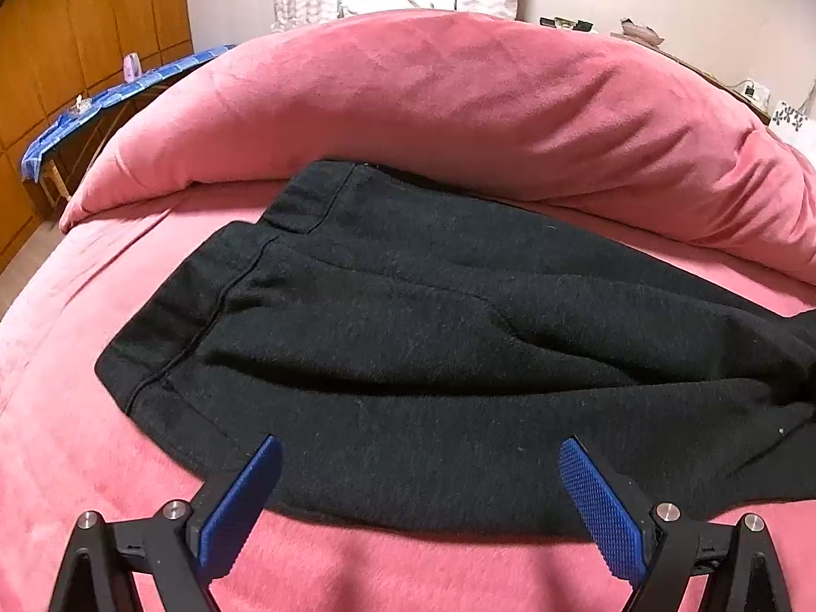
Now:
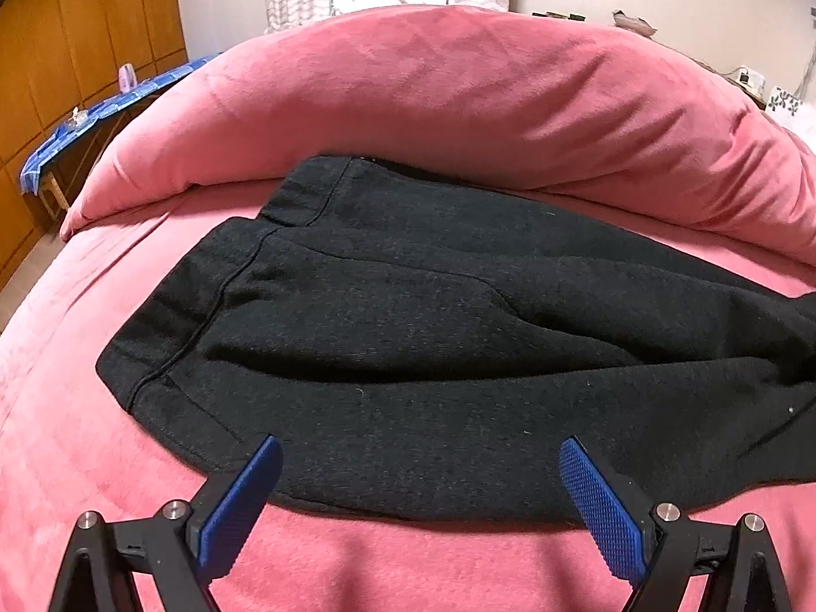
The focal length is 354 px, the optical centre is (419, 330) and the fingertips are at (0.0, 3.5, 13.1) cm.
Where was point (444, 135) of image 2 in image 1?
[448, 145]
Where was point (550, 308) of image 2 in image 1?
[549, 329]
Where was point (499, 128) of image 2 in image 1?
[505, 140]
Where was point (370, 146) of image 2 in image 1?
[374, 152]
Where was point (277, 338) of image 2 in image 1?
[277, 348]
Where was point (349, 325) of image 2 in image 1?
[349, 338]
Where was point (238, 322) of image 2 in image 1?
[238, 328]
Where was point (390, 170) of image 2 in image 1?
[393, 178]
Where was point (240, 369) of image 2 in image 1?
[240, 376]
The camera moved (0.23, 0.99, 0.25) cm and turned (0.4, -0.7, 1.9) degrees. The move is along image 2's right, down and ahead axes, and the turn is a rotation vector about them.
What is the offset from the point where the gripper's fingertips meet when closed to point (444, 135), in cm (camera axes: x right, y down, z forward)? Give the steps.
In image 1: (448, 145)
Lens distortion: too large to triangulate
Estimated depth: about 27.6 cm
Right of the camera: about 2.1 cm
Down from the camera: about -17.1 cm
From the fingertips = (right, down, depth) - fingertips = (2.1, -17.1, 27.6) - (0.0, 3.5, 13.1) = (2.1, -20.6, 14.5) cm
Would closing now pinch that exact spot? no
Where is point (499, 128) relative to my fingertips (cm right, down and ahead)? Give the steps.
In image 1: (505, 140)
Lens distortion: too large to triangulate
Estimated depth: about 26.5 cm
Right of the camera: about 6.9 cm
Down from the camera: about -17.5 cm
From the fingertips = (right, down, depth) - fingertips = (6.9, -17.5, 26.5) - (0.0, 3.5, 13.1) = (6.9, -21.0, 13.4) cm
Would closing now pinch that exact spot? no
